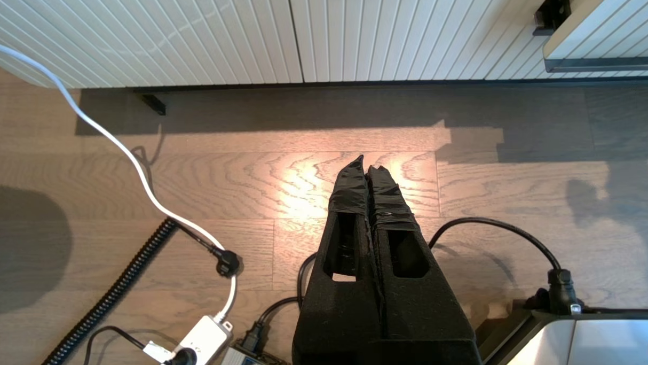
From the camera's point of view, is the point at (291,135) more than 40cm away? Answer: Yes
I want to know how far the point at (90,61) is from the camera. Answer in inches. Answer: 20.2in
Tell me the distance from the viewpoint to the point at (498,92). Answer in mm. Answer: 701mm
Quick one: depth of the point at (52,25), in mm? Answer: 439mm
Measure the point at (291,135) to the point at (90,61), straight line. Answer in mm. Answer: 336mm
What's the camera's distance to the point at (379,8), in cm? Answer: 41.6cm
